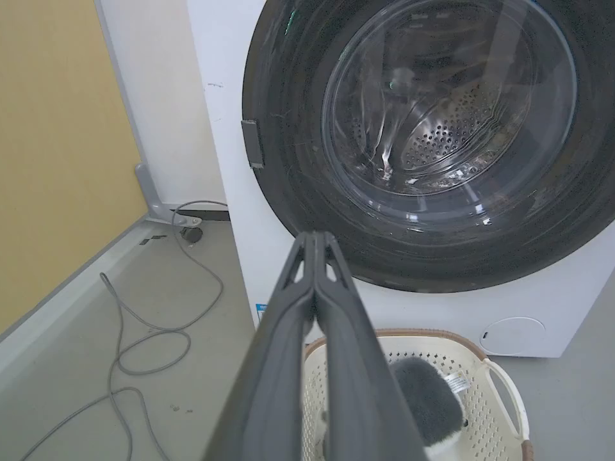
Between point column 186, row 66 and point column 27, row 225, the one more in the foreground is point column 27, row 225.
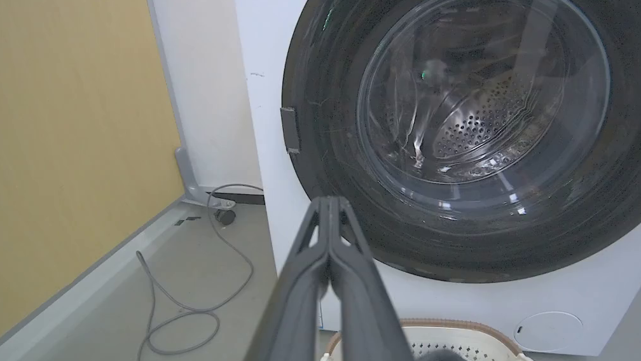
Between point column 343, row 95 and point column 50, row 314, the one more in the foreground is point column 343, row 95.
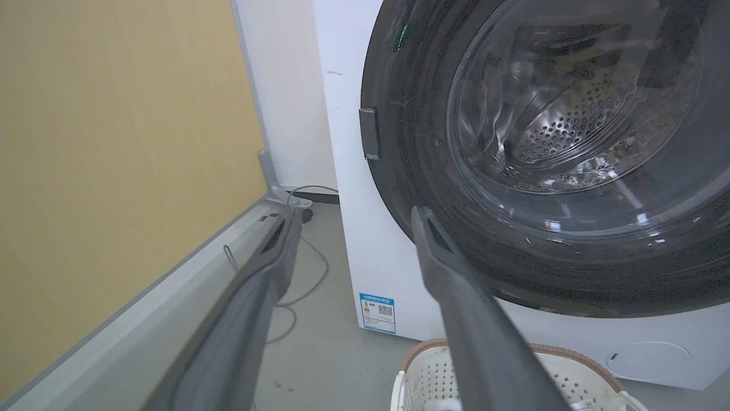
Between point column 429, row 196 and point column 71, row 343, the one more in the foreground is point column 429, row 196.
